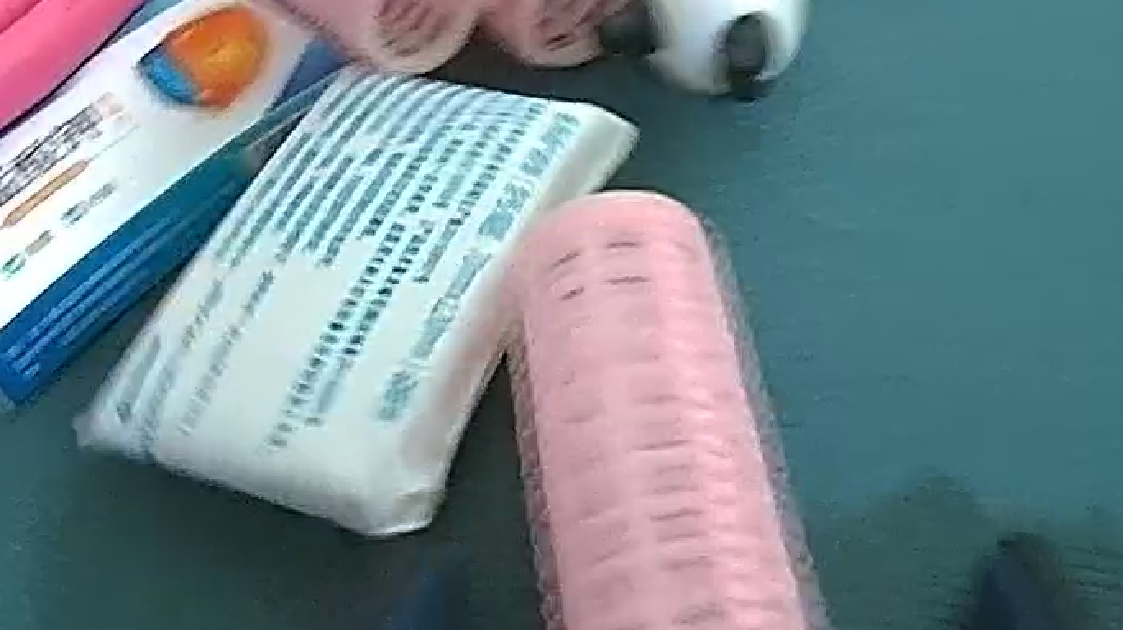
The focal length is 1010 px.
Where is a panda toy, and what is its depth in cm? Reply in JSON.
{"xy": [719, 12], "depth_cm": 15.9}
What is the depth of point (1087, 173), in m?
0.17
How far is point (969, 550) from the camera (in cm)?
12.7
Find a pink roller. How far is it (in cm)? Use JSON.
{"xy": [683, 612], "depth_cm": 9.5}
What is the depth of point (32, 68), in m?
0.15
